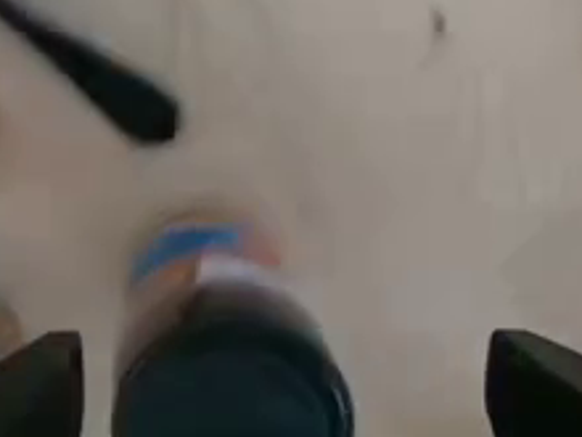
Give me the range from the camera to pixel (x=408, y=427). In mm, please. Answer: 273 millimetres.
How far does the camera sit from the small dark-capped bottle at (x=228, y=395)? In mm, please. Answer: It's 141 millimetres away.
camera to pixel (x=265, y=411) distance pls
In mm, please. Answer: Somewhere near 142 millimetres.
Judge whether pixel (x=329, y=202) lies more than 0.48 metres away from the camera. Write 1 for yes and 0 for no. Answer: 0
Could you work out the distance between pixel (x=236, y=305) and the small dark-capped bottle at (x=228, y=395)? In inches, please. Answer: Estimated: 0.8 inches.
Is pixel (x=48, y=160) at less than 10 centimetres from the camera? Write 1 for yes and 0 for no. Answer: 0
